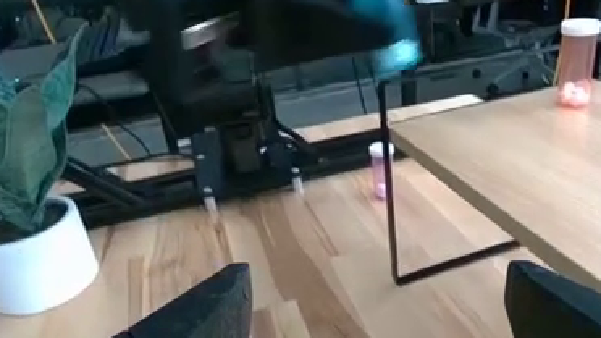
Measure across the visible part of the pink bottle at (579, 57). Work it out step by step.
Physical span ≈ 6.5 cm
Opposite edges: (576, 107), (582, 19)
Span in pixels = √((582 - 576)² + (107 - 19)²) = 88 px
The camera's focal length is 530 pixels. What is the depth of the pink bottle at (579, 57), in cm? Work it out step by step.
Distance = focal length · physical span / span in pixels = 530 · 6.5 / 88 = 39.1 cm
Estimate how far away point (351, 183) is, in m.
0.65
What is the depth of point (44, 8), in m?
3.22
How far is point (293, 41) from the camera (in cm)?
26.8
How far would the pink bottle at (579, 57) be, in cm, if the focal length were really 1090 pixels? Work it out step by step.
Distance = focal length · physical span / span in pixels = 1090 · 6.5 / 88 = 80.5 cm
